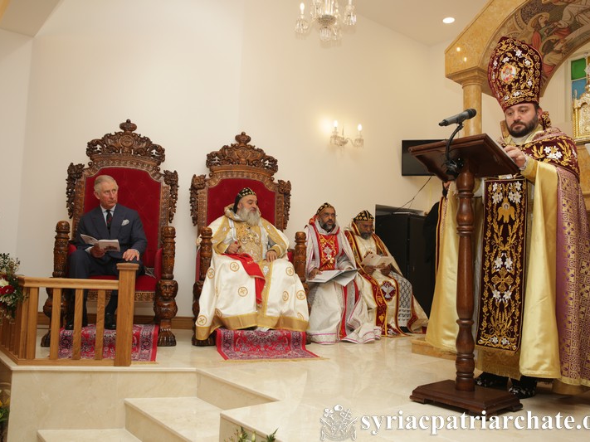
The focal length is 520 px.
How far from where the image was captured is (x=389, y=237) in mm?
8541

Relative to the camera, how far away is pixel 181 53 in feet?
22.0

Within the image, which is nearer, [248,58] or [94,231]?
[94,231]

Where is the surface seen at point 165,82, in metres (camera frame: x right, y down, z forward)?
(-1.64, -1.76, 6.57)

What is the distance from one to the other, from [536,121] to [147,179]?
13.4 feet

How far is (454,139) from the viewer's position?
2926mm

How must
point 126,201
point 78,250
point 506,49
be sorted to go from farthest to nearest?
1. point 126,201
2. point 78,250
3. point 506,49

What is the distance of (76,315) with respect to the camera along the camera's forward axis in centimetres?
390

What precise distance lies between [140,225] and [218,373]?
2028mm

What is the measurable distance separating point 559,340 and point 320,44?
6.20 meters

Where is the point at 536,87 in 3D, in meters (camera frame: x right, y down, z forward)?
(1.61, -0.89, 3.43)

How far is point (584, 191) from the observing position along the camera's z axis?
5566 mm

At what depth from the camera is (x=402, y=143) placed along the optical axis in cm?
912

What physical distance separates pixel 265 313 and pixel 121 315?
156 cm

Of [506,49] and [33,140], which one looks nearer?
[506,49]

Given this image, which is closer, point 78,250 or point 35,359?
point 35,359

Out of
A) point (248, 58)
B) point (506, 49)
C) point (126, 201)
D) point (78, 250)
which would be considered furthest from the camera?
point (248, 58)

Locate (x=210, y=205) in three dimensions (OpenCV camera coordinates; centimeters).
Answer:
(-101, -19, 615)

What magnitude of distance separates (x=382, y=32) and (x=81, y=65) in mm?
5210

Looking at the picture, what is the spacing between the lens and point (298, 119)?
25.2 ft

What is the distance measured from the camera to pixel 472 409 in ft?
9.30

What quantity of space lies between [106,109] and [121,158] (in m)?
0.85

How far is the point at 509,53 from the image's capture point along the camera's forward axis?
3504 millimetres
